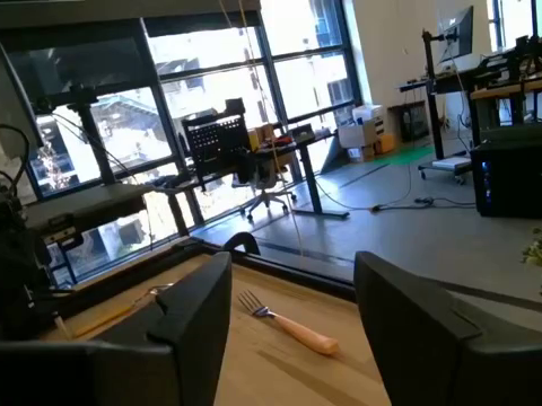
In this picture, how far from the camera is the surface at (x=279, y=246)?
333.5 centimetres
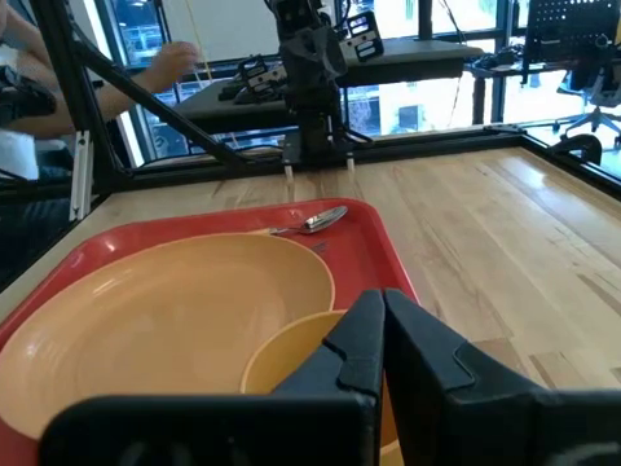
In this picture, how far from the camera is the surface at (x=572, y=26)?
230.4 centimetres
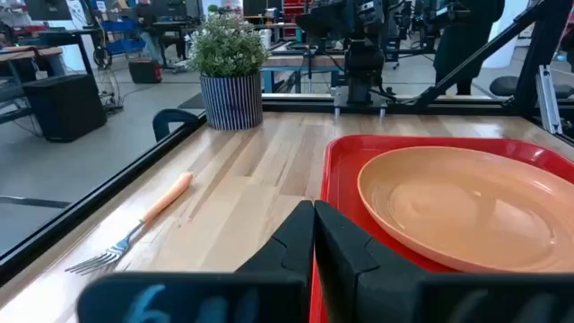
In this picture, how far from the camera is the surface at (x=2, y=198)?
207.5 centimetres
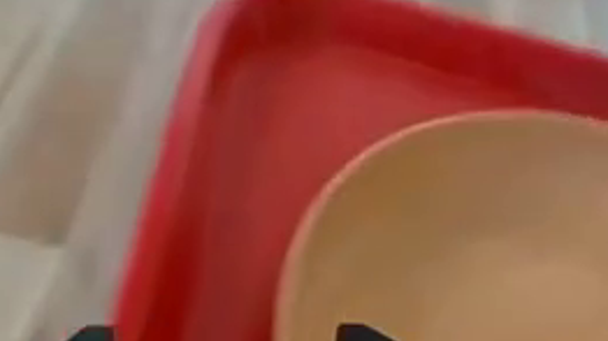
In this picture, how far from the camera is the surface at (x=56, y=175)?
27.1 centimetres
